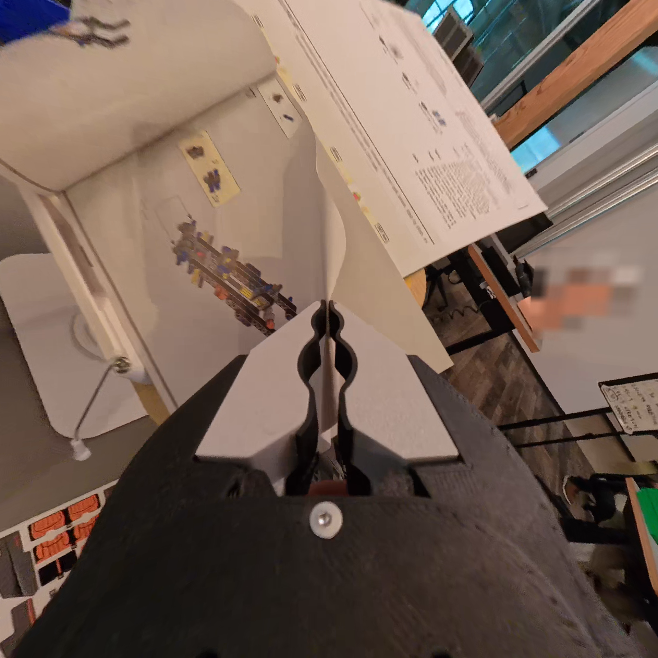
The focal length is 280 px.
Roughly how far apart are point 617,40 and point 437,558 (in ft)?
9.07

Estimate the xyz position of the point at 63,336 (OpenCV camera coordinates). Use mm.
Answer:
(-297, 9, 310)

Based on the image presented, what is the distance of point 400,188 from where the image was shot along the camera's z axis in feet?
0.73

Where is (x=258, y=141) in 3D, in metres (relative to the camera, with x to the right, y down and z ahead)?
(-0.054, -0.144, 0.212)

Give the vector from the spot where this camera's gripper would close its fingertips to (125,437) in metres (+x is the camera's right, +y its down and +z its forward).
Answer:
(-0.228, 0.135, 0.155)

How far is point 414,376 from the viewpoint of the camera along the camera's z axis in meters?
0.09

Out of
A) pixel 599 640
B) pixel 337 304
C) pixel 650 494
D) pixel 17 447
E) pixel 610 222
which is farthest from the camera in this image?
pixel 610 222

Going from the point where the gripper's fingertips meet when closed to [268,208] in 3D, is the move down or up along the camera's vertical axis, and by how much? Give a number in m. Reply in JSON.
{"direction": "up", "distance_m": 0.076}

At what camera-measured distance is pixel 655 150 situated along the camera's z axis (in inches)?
103.57

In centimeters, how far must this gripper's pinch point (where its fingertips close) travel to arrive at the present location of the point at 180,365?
12.1

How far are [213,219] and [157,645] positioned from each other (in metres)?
0.22

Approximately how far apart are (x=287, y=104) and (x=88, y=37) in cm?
13.0

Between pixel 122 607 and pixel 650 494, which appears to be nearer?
pixel 122 607

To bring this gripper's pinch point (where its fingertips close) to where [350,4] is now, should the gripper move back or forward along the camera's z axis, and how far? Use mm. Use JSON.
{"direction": "forward", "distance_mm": 115}

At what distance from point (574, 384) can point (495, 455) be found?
4.77m

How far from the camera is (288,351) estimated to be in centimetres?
9.6

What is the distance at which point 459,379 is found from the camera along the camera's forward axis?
7.934 ft

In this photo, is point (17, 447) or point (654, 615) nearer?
point (17, 447)

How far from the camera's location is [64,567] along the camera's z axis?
0.800 feet

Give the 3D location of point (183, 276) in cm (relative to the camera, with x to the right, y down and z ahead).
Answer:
(-10.6, -3.9, 20.2)

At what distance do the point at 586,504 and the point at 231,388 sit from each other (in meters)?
3.08

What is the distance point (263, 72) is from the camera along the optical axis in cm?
20.8

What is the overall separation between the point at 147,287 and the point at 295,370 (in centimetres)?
17.0

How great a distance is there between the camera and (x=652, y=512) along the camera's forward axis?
1460mm

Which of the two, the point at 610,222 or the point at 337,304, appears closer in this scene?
the point at 337,304

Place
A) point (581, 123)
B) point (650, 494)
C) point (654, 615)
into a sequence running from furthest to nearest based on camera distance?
1. point (581, 123)
2. point (650, 494)
3. point (654, 615)

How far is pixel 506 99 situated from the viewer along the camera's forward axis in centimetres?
318.1
